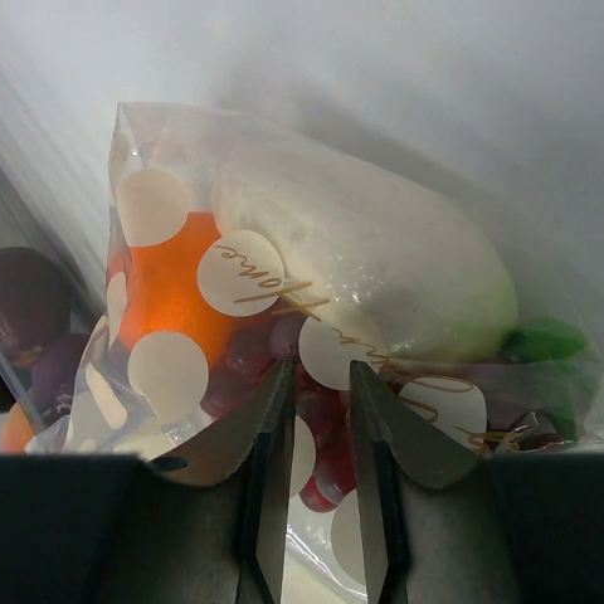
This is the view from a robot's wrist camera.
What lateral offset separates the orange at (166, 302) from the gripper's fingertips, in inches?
2.0 in to the left

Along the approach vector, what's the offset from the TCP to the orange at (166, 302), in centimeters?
2.2 cm

